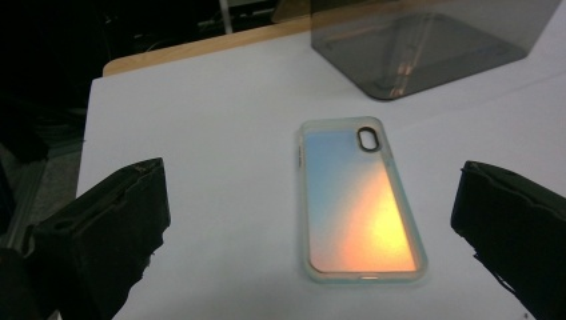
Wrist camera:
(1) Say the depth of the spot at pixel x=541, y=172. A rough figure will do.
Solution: Approx. 0.22 meters
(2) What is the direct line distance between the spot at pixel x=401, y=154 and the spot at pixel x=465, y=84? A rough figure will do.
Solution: Approx. 0.14 meters
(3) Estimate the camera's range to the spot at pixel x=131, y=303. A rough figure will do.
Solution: Approx. 0.17 meters
